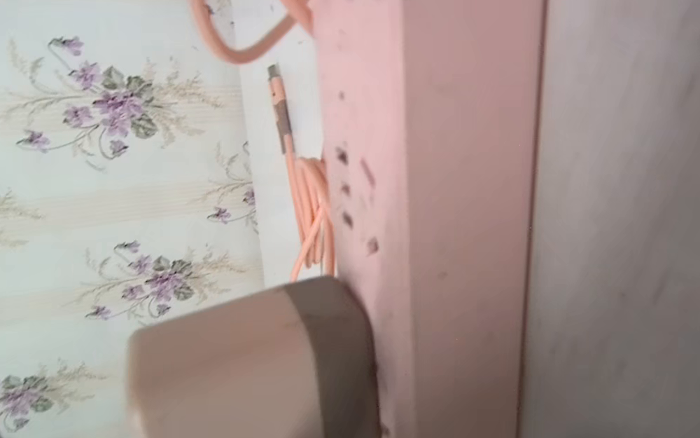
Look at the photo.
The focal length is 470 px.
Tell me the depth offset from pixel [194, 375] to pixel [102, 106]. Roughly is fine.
Just about 395mm.
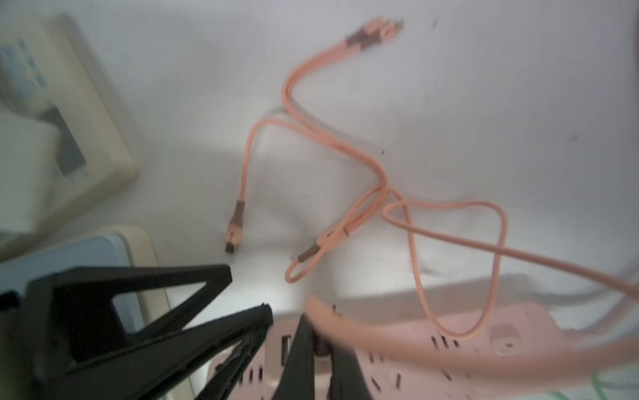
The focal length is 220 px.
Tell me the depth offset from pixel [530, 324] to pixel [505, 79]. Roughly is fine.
Just about 34mm.
